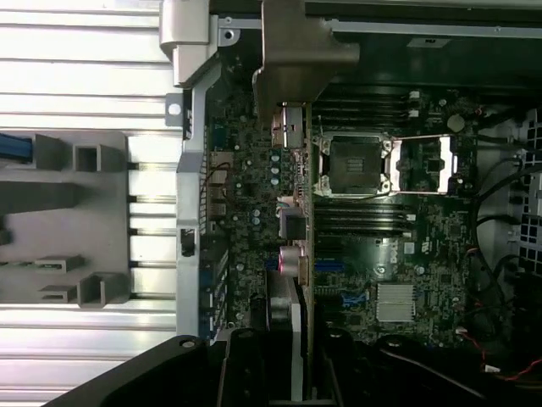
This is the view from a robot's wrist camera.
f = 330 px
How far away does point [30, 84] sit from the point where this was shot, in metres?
Roughly 0.393 m
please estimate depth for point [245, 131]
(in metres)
Roughly 0.379 m
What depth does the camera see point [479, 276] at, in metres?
Roughly 0.392 m
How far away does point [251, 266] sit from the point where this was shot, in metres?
Roughly 0.389 m
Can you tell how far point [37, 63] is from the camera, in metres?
Roughly 0.391 m
